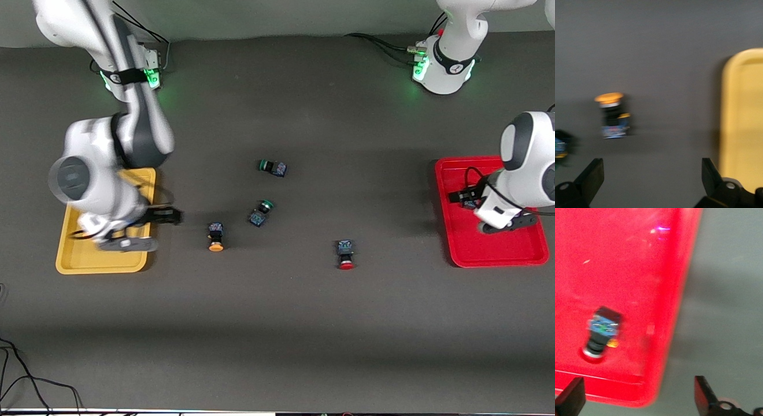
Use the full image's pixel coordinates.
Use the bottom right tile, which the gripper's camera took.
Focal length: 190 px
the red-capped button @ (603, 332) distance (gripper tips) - 4.1 in.
